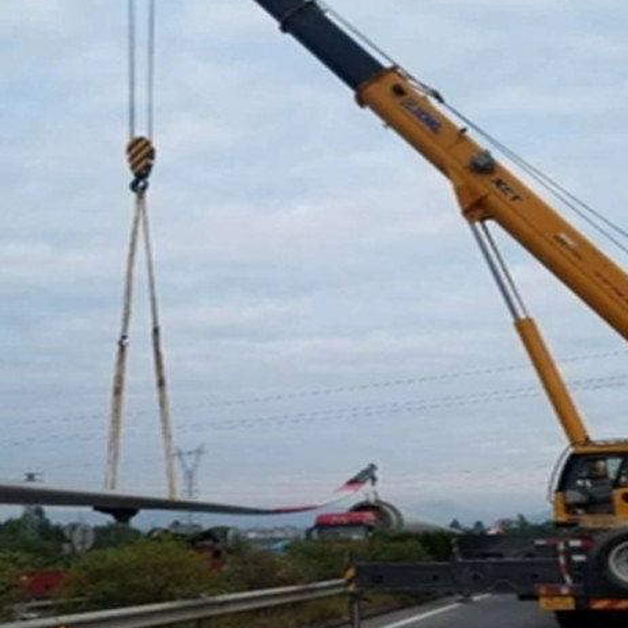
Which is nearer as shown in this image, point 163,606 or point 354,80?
point 163,606

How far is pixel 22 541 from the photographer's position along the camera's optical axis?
21.3 metres

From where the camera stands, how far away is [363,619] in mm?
20490

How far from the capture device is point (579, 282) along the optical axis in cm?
1968

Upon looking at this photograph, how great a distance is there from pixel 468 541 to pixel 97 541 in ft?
19.9

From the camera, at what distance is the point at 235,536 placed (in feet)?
77.9

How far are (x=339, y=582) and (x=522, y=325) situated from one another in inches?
200

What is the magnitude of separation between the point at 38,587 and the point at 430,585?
5.34 m

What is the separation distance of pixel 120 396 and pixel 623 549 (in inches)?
350

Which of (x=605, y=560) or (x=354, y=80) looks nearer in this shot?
(x=605, y=560)

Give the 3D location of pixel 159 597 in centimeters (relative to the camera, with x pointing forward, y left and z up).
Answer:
(1420, 171, -314)

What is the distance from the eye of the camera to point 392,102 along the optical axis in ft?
70.9

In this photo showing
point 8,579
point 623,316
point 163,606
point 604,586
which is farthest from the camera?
point 623,316

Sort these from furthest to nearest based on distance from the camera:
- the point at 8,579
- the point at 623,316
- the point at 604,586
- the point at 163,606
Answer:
the point at 623,316
the point at 604,586
the point at 163,606
the point at 8,579

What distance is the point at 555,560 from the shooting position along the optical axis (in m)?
16.5

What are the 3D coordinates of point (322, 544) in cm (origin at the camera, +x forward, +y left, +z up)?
(2474, -17, -446)

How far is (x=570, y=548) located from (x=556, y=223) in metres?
5.75

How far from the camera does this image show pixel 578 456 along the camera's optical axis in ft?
61.5

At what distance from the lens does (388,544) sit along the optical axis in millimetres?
26616

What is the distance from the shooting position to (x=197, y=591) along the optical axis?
14.8m

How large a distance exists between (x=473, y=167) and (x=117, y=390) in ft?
22.6

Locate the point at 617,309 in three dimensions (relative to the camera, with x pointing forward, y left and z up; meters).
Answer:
(19.47, -4.64, 0.07)

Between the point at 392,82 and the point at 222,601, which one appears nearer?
the point at 222,601
